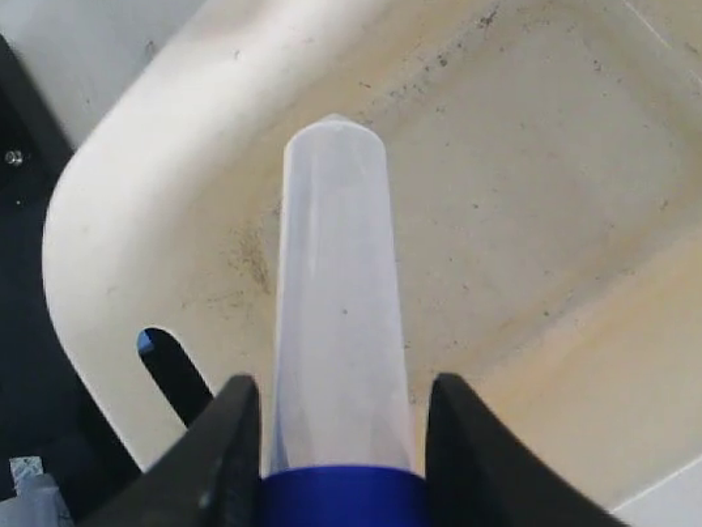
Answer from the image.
**How far does the spot at (400, 190) lie from the point of view of this shot? Reply in plain English.**
The spot at (400, 190) sits about 318 millimeters away.

**the depth at the spot at (203, 26)? Reply in plain English.**
I'd estimate 187 millimeters.

**What's the depth to the blue-capped tube at (336, 396)? Reply in plain English.**
The depth is 120 millimeters.

**distance from camera to the spot at (413, 386)? Reply in plain English.**
It's 323 millimeters away.

**How much is the distance from the spot at (413, 386) to the blue-capped tube at (336, 396)? Reply in plain English.**
Around 210 millimeters.

**What's the z-distance of the spot at (464, 283) from the camera? Reply in plain English.**
I'd say 312 millimeters.

